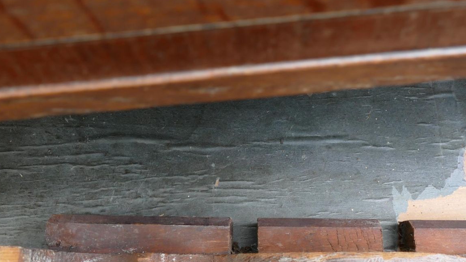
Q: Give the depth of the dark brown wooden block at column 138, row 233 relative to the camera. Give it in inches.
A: 13.4 inches
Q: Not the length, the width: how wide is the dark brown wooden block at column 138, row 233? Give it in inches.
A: 0.8 inches
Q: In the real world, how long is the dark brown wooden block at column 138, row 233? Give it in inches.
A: 4.2 inches
